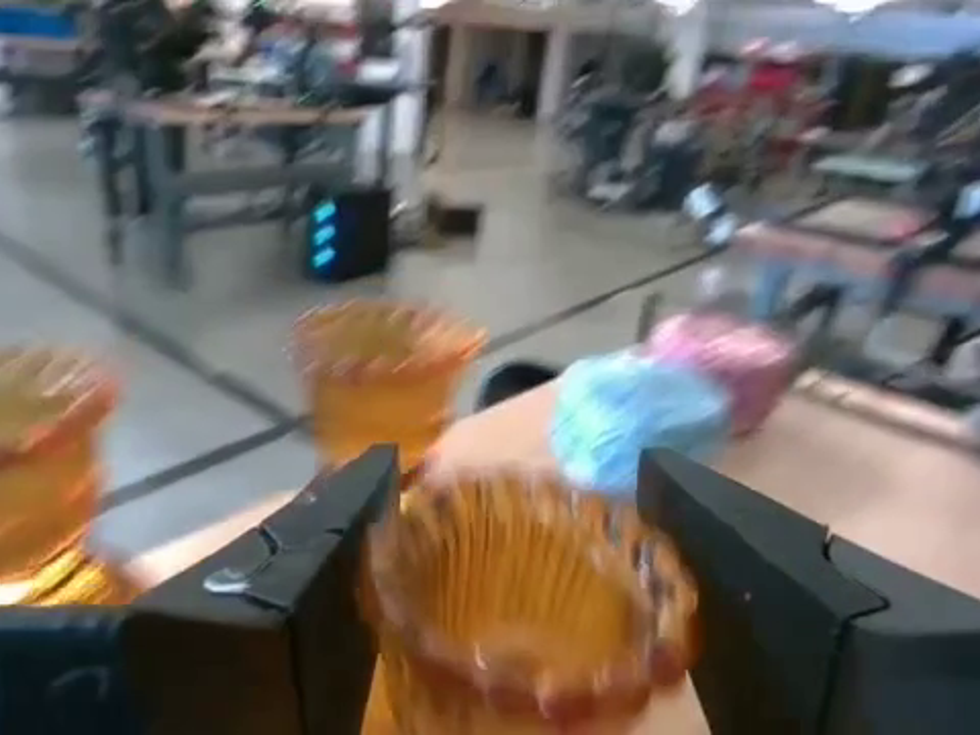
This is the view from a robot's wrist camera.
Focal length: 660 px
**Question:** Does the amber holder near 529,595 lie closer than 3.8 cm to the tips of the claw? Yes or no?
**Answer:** Yes.

